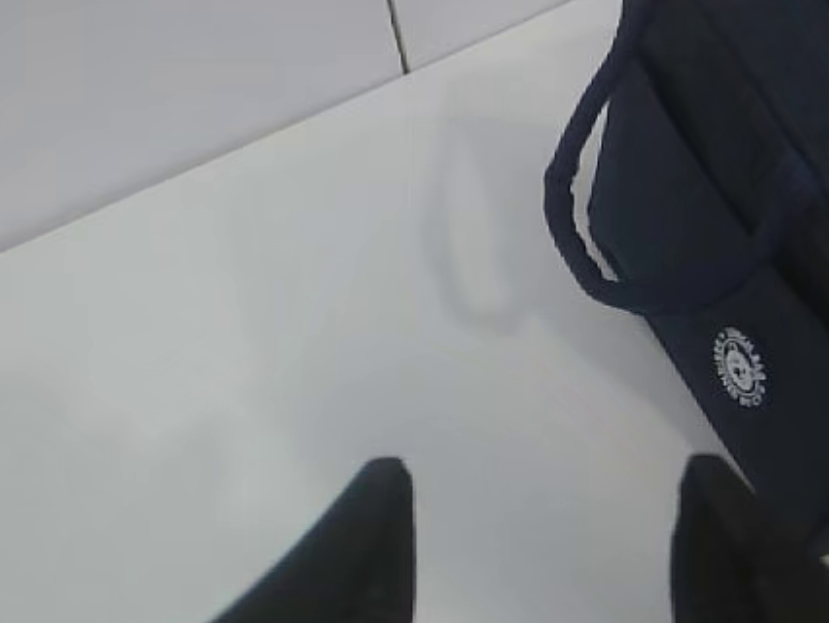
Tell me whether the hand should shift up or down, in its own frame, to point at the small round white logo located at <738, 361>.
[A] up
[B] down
[B]
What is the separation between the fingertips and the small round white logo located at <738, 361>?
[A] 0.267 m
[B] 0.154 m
[A]
